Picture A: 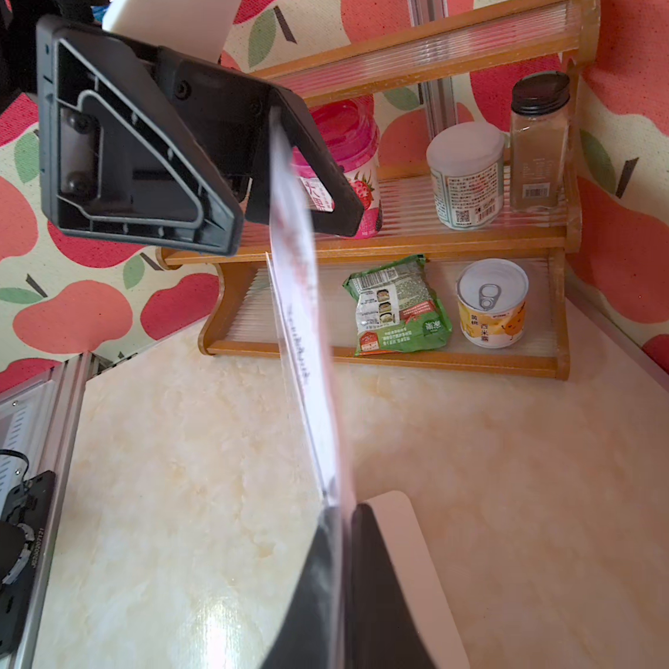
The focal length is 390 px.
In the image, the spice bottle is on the right.
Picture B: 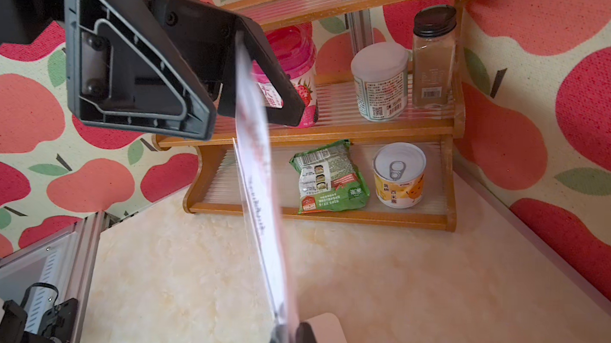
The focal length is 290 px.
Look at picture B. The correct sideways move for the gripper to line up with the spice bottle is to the right.
